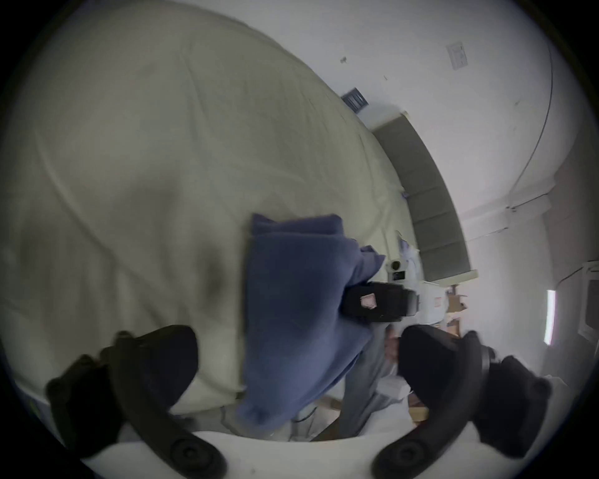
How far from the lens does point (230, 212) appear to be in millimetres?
151

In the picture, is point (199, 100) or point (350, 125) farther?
point (350, 125)

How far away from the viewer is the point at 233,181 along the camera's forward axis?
0.159 m

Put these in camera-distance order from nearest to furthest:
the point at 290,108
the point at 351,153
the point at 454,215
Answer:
the point at 290,108, the point at 351,153, the point at 454,215

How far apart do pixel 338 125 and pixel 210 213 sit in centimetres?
57.0

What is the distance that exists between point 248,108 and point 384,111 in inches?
54.05

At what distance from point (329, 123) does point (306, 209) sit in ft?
1.214

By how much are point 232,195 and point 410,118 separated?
165.7 cm

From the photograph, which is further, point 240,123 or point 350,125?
point 350,125

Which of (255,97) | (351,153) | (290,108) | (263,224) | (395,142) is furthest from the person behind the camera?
(395,142)

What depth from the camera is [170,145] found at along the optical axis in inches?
4.43

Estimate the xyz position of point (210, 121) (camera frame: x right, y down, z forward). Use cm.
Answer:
(-9.5, -12.7, 14.6)

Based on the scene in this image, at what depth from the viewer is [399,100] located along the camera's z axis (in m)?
0.912

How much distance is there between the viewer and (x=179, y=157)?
11.9 centimetres

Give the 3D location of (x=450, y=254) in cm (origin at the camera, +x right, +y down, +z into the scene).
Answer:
(76.2, 7.0, 68.8)

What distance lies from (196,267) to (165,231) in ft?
0.116

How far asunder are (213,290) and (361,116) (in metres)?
1.509

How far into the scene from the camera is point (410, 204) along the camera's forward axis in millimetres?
851

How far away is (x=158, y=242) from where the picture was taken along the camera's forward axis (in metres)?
0.100

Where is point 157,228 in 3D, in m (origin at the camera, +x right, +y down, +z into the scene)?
(-0.102, -0.008, 0.100)

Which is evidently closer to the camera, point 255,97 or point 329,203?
point 255,97

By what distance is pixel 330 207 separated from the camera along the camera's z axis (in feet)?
1.004

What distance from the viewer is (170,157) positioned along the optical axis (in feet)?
0.371
